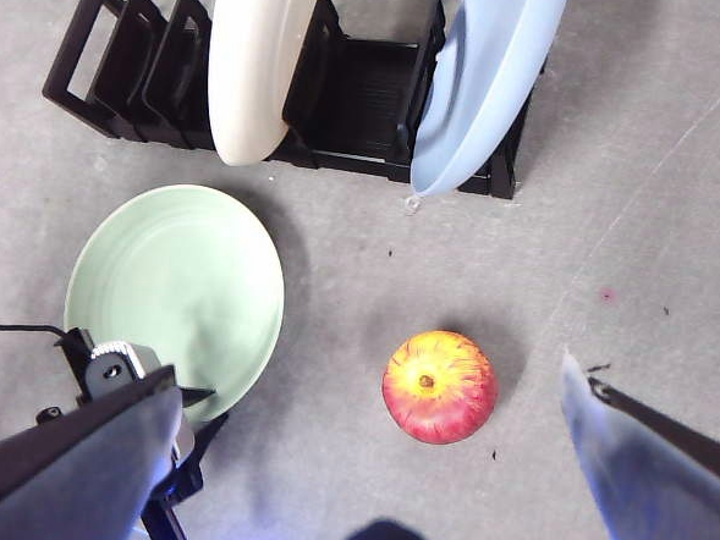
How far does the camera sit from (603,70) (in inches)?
16.16

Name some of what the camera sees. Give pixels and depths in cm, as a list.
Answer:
- apple (440, 387): 33.1 cm
- cream-white plate (251, 69): 32.1 cm
- plate rack (356, 99): 46.8 cm
- green plate (172, 290): 48.1 cm
- blue plate (489, 82): 27.4 cm

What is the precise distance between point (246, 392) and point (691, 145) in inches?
14.68

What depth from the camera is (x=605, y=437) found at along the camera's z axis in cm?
10.7

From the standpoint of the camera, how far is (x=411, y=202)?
0.435m

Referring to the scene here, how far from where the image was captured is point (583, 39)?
42.1 cm

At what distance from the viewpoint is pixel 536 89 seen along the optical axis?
0.423 metres

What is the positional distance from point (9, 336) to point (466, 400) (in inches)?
17.21

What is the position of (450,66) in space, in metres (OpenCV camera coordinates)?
(0.070, -0.157, 0.424)

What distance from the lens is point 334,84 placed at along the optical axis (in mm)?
475

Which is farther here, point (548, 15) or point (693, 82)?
point (693, 82)

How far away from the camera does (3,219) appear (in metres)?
0.564

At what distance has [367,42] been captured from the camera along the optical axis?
0.462m

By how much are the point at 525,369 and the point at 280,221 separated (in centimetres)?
23.0

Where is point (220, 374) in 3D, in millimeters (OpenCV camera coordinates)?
(-111, 84, 444)

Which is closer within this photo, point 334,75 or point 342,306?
point 342,306

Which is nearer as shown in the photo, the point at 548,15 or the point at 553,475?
the point at 548,15

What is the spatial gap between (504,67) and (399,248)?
197mm
